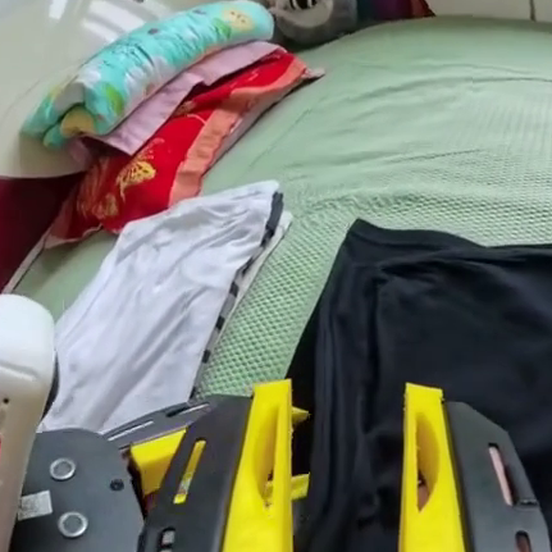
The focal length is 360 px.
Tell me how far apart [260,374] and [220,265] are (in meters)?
0.12

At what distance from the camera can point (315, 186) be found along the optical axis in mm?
494

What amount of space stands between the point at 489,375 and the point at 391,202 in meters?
0.24

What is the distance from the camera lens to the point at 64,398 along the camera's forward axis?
38.5 centimetres

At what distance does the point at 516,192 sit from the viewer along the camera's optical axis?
0.34 m

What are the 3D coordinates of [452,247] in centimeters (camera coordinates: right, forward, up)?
(14.8, 28.9, 3.1)

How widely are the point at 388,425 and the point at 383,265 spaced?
14.1 cm

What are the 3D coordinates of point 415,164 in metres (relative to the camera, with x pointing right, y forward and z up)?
(0.167, 0.439, 0.150)

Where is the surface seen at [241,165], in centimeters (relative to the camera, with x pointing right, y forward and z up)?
(-6.6, 66.6, 20.0)

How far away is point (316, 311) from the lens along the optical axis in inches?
12.86

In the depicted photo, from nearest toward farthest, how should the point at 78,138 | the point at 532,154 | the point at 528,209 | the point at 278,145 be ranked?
the point at 528,209 < the point at 532,154 < the point at 278,145 < the point at 78,138

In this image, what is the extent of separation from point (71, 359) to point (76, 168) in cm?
64.8

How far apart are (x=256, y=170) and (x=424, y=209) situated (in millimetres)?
330

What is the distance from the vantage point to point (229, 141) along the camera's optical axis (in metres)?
0.74

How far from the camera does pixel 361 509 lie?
201mm

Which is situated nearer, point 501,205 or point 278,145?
point 501,205

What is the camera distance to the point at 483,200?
13.62 inches

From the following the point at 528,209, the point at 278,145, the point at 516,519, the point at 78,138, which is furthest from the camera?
the point at 78,138

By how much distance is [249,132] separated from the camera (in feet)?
2.56

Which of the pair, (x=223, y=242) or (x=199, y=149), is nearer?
(x=223, y=242)

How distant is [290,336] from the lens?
32.8 centimetres

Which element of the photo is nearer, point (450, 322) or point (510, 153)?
point (450, 322)

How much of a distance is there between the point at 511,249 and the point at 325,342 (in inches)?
7.11
